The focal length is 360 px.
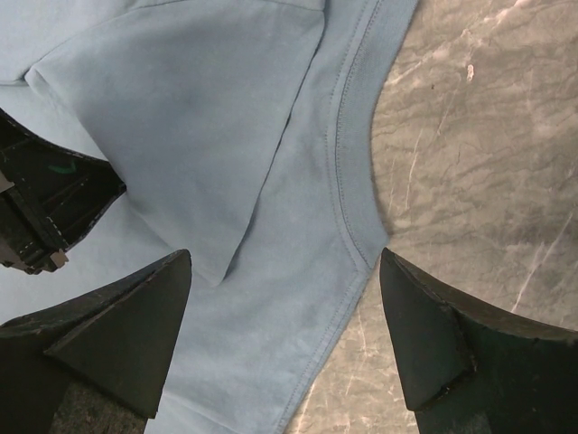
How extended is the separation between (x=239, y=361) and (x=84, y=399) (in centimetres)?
21.1

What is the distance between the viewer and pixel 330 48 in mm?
219

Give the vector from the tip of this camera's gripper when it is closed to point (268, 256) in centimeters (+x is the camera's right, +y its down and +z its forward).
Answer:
(-1.4, 1.1, 10.4)

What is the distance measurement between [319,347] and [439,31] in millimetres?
218

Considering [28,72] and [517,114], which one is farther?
[28,72]

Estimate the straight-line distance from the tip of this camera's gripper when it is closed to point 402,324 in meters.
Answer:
0.055

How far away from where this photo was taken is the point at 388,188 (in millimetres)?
225

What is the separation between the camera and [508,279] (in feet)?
0.708

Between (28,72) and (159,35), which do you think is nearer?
(159,35)

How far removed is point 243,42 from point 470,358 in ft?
0.739

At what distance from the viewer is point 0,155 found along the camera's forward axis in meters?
0.165

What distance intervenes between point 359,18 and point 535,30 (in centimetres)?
9.6

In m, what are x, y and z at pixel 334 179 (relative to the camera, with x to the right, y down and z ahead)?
(0.025, -0.023, 0.232)

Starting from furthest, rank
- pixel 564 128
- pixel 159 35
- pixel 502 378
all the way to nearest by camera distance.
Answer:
1. pixel 159 35
2. pixel 564 128
3. pixel 502 378

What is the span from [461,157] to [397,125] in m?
0.042

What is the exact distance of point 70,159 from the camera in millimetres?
215

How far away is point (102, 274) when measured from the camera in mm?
294

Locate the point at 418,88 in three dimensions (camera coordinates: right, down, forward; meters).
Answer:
(0.073, -0.076, 0.210)

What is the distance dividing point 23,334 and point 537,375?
0.086 metres

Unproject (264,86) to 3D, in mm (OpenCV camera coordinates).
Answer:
(-21, -85, 233)

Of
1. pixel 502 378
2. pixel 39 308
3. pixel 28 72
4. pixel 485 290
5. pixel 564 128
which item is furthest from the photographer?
pixel 39 308

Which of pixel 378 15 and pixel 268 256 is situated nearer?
pixel 378 15

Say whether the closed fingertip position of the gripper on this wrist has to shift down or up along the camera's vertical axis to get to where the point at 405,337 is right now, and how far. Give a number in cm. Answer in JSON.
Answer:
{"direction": "down", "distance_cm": 2.0}

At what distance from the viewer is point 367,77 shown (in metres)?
0.216

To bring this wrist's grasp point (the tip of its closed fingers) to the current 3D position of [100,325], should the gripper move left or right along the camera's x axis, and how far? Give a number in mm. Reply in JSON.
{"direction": "left", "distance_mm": 40}

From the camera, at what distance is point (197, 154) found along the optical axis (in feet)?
0.830

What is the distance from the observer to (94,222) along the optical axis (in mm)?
226
